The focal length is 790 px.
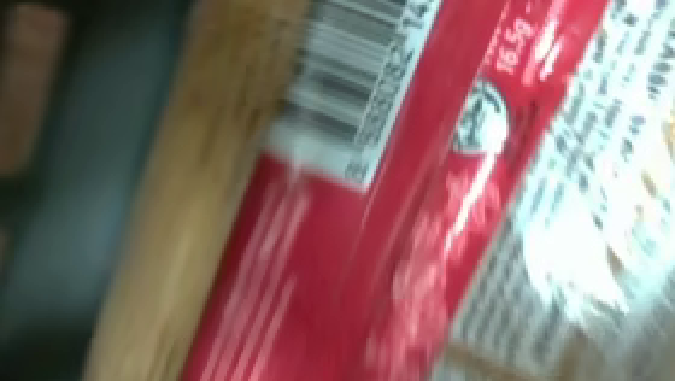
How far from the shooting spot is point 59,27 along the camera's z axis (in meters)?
0.117

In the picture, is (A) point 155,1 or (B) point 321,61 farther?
(A) point 155,1

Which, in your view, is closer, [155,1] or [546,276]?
[546,276]

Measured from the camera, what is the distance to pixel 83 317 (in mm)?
143

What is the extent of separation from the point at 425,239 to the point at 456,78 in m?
0.019

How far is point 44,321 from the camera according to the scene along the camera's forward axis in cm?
13.9

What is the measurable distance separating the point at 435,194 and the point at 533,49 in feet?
0.066

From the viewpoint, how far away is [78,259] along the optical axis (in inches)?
5.47

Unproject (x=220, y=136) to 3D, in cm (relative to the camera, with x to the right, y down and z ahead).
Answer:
(-1.6, -0.7, 10.5)

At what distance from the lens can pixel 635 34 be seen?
0.091 meters

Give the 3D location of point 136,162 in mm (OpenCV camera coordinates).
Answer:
(-36, -5, 140)

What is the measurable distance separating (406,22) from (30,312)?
8.6cm

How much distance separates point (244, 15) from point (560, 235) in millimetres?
49

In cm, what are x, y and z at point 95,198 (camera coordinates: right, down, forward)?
(-4.3, 0.2, 13.7)

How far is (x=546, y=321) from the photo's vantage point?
3.84 inches

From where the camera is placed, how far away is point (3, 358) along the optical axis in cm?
13.5

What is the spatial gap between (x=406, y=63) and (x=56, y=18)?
5.6 cm

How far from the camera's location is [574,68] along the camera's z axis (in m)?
0.092

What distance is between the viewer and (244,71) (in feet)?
0.336
